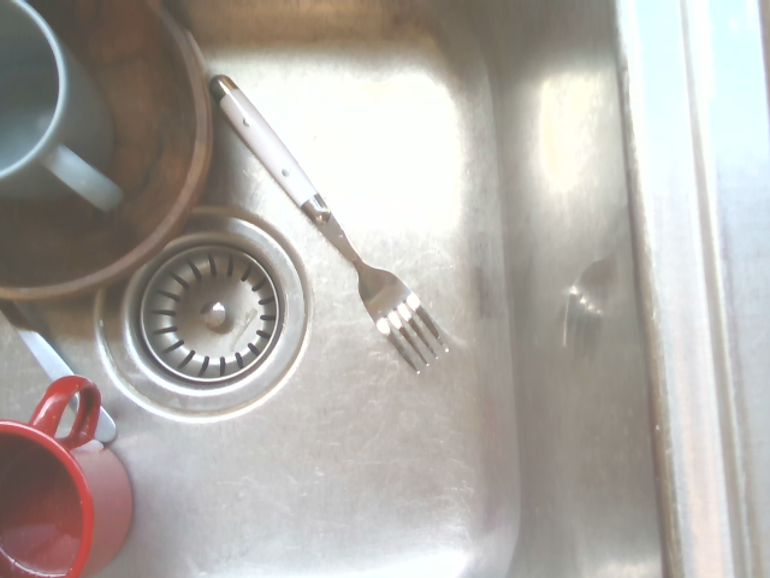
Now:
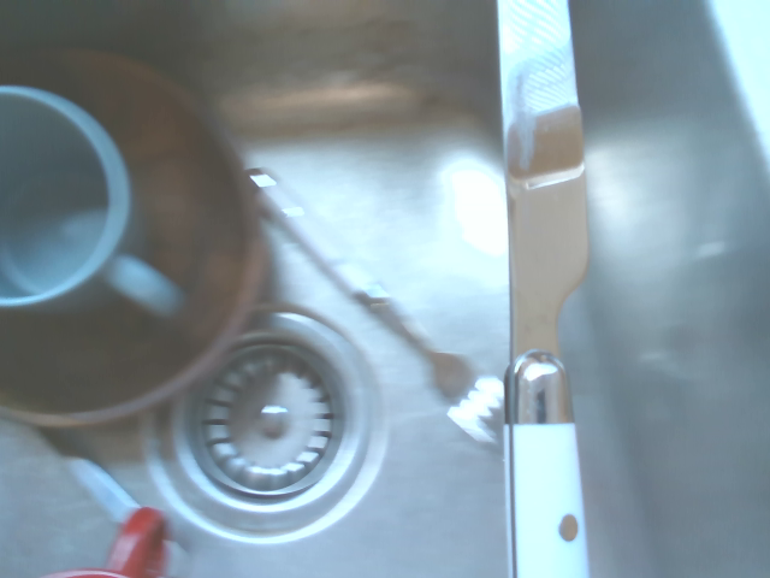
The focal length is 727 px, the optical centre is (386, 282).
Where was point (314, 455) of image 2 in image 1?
[247, 350]
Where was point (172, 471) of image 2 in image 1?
[117, 351]
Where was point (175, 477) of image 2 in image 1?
[118, 356]
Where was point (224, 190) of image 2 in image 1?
[183, 93]
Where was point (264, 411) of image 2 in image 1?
[207, 307]
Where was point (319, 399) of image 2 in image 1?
[259, 301]
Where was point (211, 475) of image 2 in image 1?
[153, 358]
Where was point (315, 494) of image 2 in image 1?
[240, 383]
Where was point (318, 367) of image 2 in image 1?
[261, 272]
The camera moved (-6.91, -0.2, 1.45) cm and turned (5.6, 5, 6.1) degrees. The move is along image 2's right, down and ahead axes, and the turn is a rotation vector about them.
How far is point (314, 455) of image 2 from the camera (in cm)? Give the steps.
In image 1: (247, 350)
Lens distortion: small
With the camera's turn undone = (247, 350) rotated by (-5.6, -5, -6.1) degrees = (190, 443)
Shift in x = 190 - 314 = -124 px
Pixels from centre = 190 - 386 = -196 px
Depth = (focal length * move right - pixels from centre * move ahead) / shift = (727 * (-6.91) - (-196) * 1.45) / (-124) = (-5023.57 - (-284.2)) / (-124) = -4739.37 / (-124) = 38.2 cm
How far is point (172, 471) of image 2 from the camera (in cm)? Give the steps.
In image 1: (117, 351)
Lens distortion: small
With the camera's turn undone = (117, 351) rotated by (-5.6, -5, -6.1) degrees = (51, 461)
Shift in x = 51 - 172 = -121 px
Pixels from centre = 51 - 386 = -335 px
Depth = (focal length * move right - pixels from centre * move ahead) / shift = (727 * (-6.91) - (-335) * 1.45) / (-121) = (-5023.57 - (-485.75)) / (-121) = -4537.82 / (-121) = 37.5 cm
